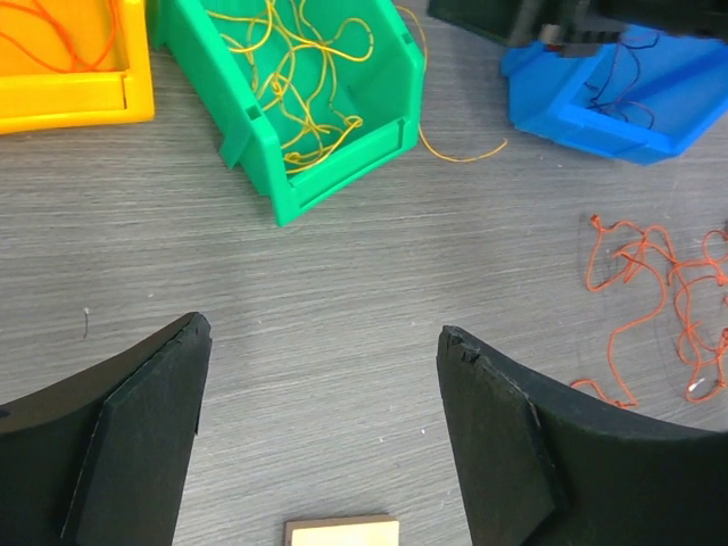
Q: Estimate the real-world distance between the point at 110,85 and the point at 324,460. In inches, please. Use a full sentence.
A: The distance of the point at 110,85 from the point at 324,460 is about 10.3in.
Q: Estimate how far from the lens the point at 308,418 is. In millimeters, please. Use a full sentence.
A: The depth of the point at 308,418 is 326mm.
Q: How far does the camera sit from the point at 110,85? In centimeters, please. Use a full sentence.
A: The point at 110,85 sits 25.7cm from the camera.
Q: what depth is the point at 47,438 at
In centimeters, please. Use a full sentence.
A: From the lens, the point at 47,438 is about 6.2cm away.
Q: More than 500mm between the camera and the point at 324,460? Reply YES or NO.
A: NO
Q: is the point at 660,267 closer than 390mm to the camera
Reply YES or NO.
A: NO
